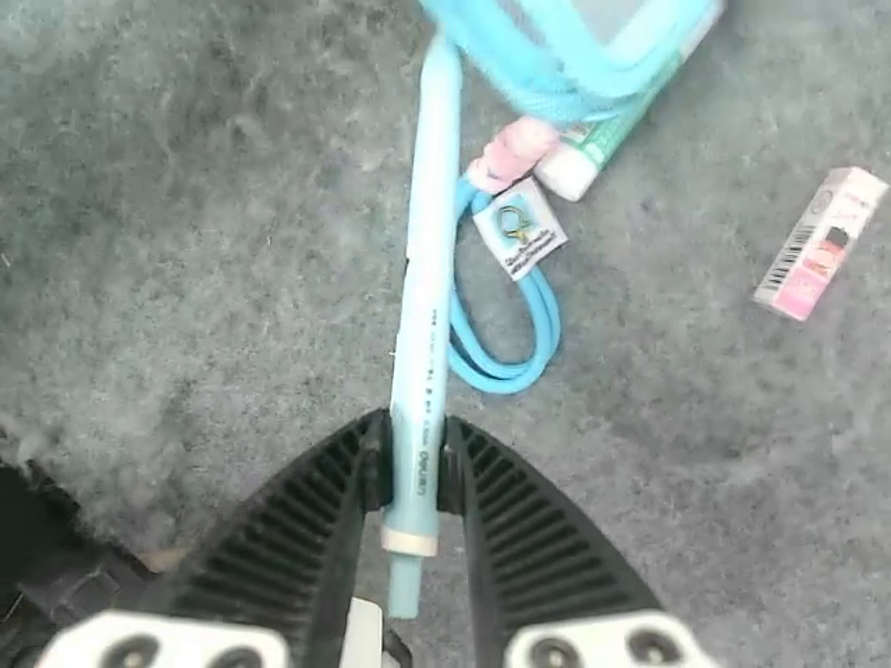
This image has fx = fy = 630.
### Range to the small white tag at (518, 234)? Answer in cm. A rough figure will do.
approx. 23 cm

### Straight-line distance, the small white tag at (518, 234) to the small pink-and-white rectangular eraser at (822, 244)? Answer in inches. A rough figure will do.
approx. 5 in

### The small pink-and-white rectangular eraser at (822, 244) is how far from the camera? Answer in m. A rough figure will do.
approx. 0.24 m

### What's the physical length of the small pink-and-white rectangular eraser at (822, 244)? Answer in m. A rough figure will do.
approx. 0.06 m

